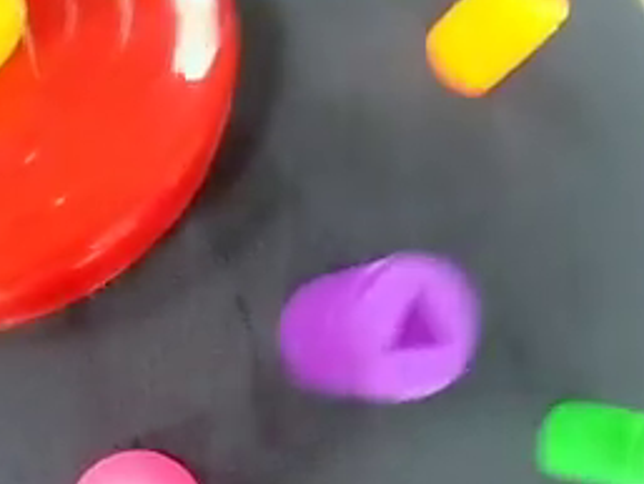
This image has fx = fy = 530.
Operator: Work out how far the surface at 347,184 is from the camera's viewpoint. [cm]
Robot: approx. 17.3 cm
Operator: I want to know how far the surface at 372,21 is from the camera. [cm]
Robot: approx. 19.2 cm
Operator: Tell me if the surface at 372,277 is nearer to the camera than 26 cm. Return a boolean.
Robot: true
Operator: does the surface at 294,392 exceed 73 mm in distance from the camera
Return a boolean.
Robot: true
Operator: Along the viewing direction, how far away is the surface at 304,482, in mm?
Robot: approx. 150 mm
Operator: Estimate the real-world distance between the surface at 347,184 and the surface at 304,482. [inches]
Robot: approx. 3.7 in
